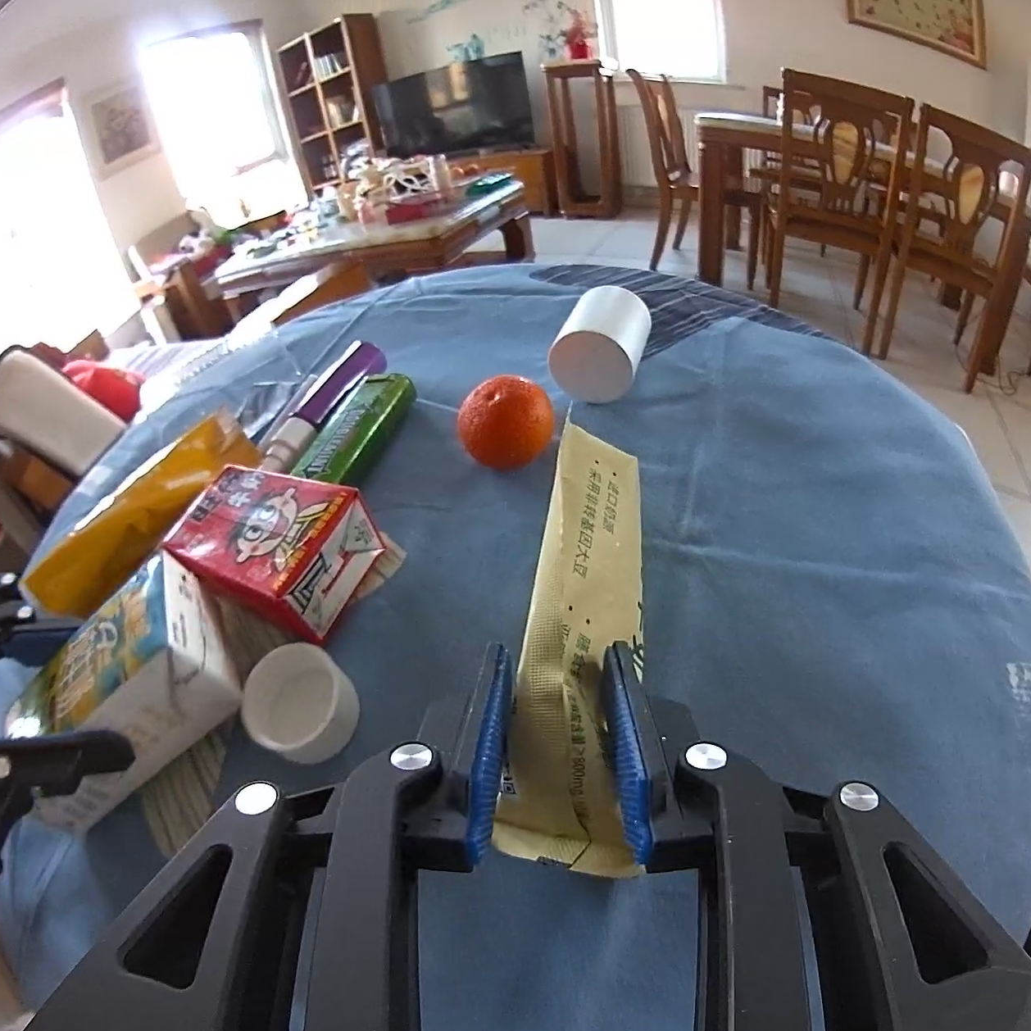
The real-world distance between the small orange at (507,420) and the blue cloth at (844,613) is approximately 12.9 cm.
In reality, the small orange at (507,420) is 3.6 cm wide.
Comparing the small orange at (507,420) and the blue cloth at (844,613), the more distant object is the small orange.
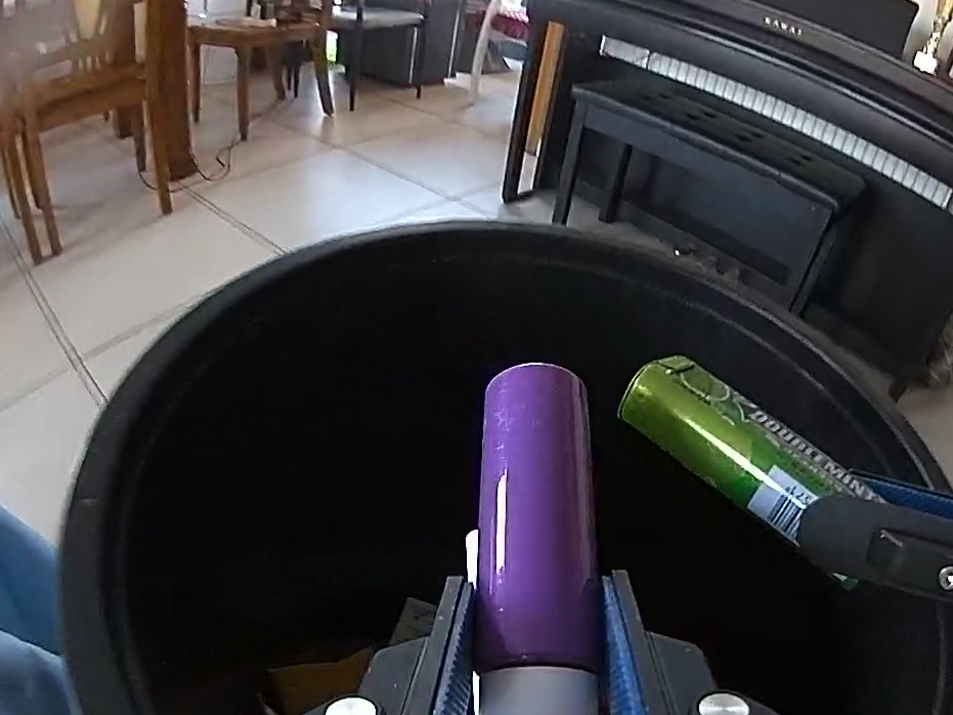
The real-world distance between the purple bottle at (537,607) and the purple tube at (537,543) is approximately 1.4 cm.
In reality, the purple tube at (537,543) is 2.3 cm wide.
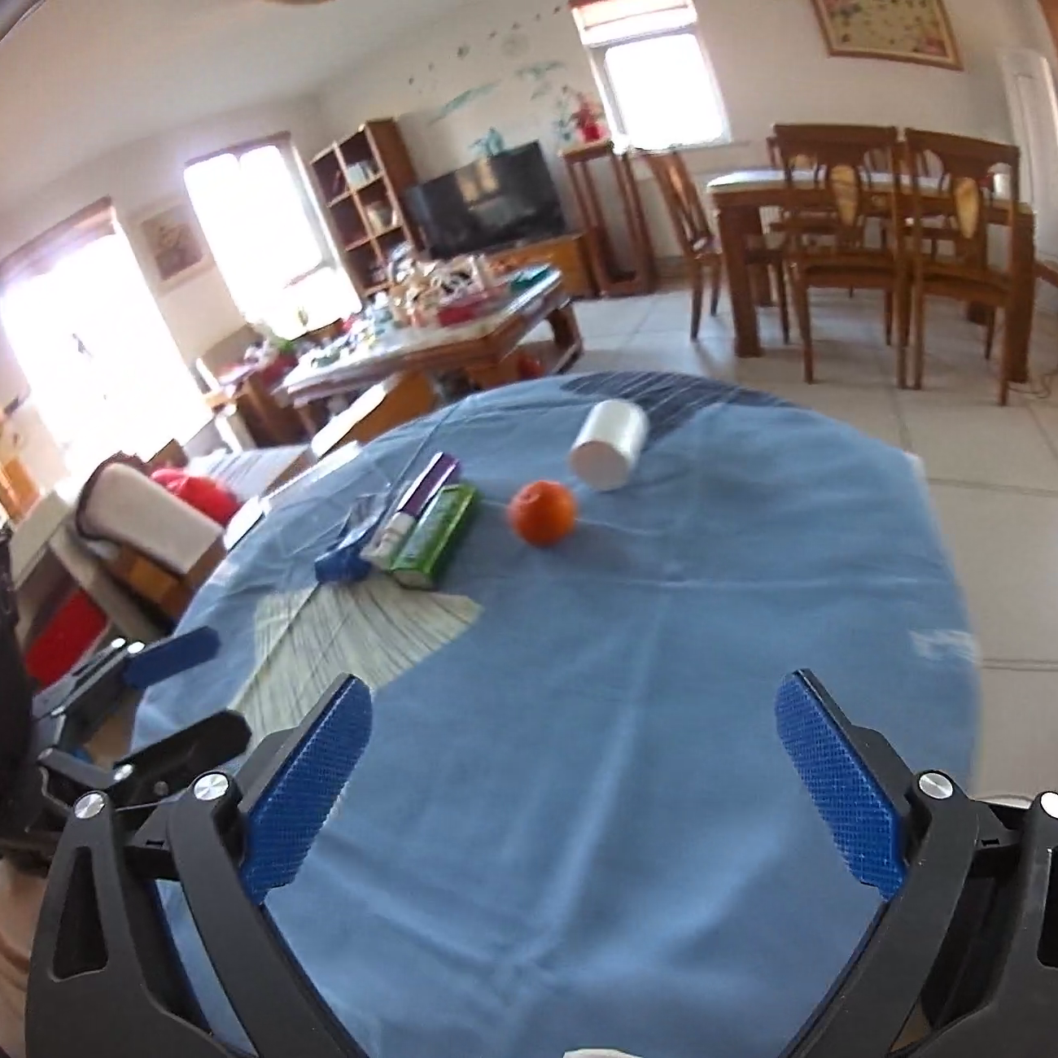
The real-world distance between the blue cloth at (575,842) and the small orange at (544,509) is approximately 17.5 cm.
